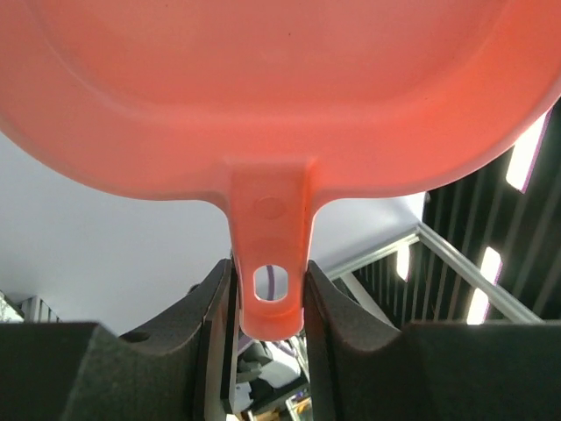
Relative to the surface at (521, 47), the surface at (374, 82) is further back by 2.3 centimetres.
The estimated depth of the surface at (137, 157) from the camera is 10.8 centimetres.
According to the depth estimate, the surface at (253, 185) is 10.9 centimetres from the camera.
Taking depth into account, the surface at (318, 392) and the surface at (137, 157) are 8.0 centimetres apart.
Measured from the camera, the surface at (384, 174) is 10.8 centimetres away.
